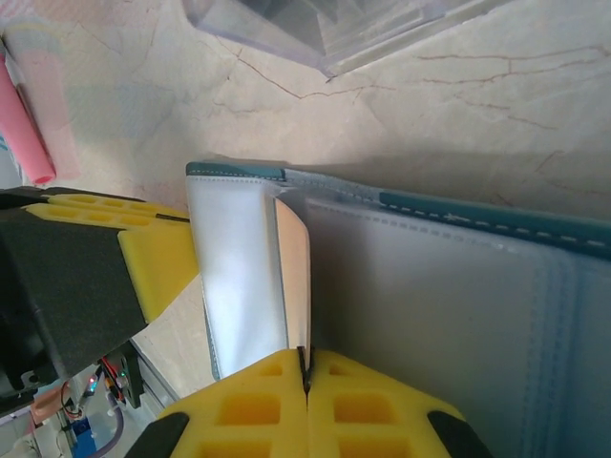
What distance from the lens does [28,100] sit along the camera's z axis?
36.6 centimetres

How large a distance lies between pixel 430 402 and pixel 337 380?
0.018 meters

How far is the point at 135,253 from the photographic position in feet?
0.413

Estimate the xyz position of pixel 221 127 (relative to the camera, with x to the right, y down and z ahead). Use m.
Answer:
(-0.028, -0.037, 0.134)

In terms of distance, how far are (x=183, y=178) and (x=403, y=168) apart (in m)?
0.111

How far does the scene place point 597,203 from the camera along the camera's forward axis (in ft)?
0.200

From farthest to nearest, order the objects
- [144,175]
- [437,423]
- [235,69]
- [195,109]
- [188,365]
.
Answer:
[188,365] → [144,175] → [195,109] → [235,69] → [437,423]

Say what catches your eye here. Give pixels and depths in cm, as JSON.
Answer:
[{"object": "gold card", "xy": [294, 277], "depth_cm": 11.0}]

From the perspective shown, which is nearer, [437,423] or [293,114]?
[437,423]

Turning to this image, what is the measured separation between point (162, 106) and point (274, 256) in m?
0.090

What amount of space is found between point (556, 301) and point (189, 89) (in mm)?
135

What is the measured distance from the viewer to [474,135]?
7.2 cm

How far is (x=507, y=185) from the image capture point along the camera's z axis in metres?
0.070

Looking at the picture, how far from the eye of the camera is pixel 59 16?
0.231 m

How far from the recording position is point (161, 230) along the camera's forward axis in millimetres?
135

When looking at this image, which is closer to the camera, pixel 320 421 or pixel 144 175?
pixel 320 421

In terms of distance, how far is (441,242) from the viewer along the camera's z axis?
0.257 ft

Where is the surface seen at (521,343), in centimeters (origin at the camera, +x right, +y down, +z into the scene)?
(4.2, 2.2, 7.1)
